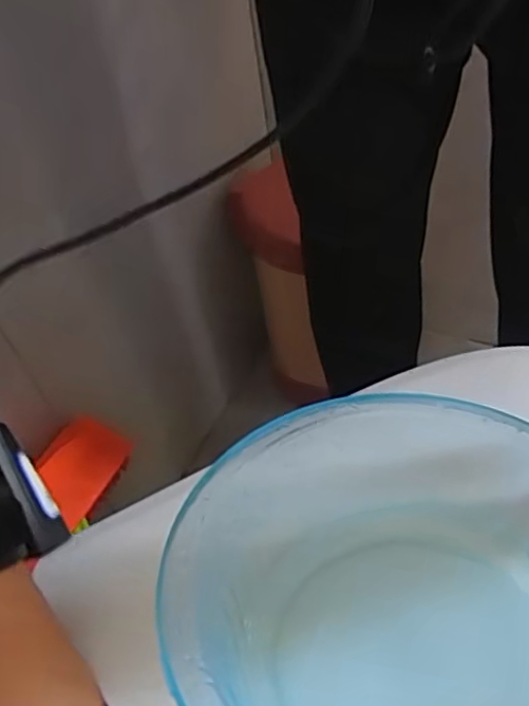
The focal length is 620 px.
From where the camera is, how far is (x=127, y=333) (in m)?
0.90

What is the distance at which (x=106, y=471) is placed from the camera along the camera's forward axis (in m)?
0.72

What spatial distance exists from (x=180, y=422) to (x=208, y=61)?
1.435 feet

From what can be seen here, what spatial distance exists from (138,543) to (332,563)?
11.8 centimetres

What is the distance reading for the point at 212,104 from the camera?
35.46 inches

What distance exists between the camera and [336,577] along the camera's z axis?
1.135 feet

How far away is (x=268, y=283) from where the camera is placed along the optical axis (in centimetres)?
96.3

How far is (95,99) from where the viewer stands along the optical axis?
0.78 m

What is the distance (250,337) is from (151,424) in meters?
0.33

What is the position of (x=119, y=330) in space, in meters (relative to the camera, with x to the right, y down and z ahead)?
(-0.172, -0.007, 0.888)

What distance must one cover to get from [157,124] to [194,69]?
3.68 inches

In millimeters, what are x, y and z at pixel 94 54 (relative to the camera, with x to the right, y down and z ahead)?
(-149, -266, 773)

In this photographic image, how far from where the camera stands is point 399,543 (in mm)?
360

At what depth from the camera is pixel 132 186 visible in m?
0.81

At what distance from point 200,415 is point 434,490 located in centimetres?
64.3

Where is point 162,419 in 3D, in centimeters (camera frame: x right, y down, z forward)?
(-13.4, 10.8, 92.0)

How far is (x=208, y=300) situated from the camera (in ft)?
3.43

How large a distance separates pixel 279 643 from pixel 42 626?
11.4 centimetres
